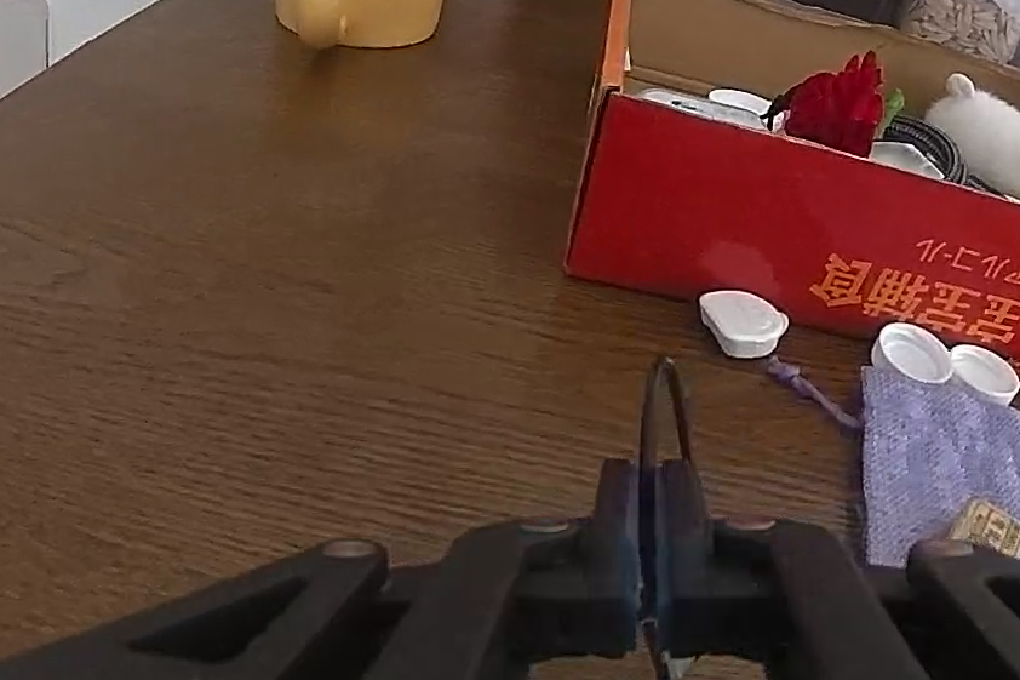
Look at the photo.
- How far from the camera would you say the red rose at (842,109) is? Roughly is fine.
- 14 in
